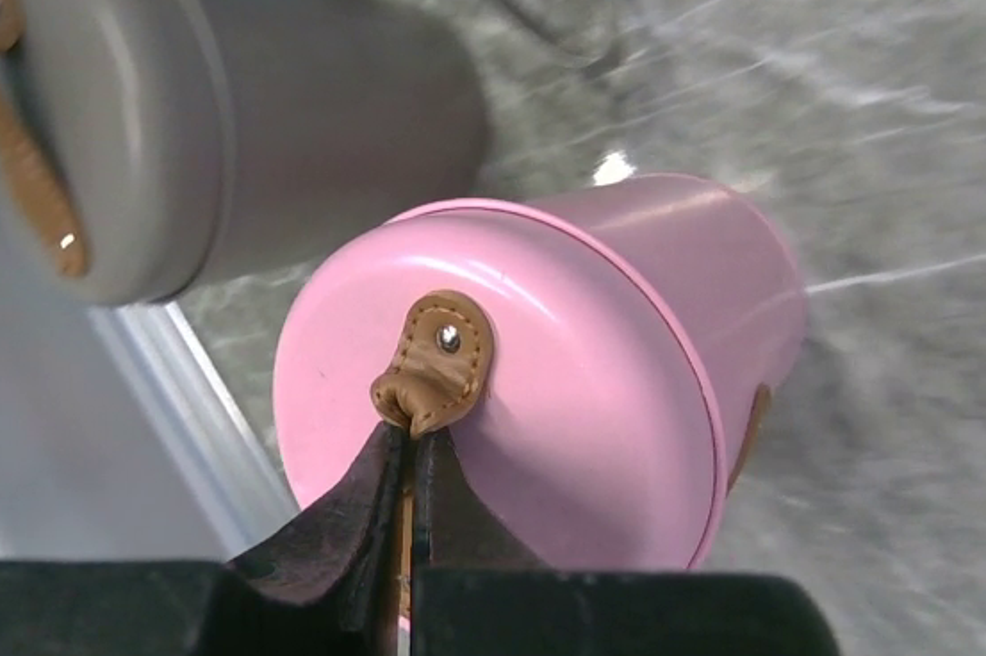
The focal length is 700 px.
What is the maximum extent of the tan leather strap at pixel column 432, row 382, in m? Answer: close to 0.028 m
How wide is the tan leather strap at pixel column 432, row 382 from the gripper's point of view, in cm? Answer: About 1.9 cm across.
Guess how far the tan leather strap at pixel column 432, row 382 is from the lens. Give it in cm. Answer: The camera is 13.7 cm from the tan leather strap at pixel column 432, row 382.
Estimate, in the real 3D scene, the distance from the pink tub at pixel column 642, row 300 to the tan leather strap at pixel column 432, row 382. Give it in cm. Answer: It comes to 4.3 cm.
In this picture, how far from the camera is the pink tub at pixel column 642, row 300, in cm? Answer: It's 13.2 cm away.
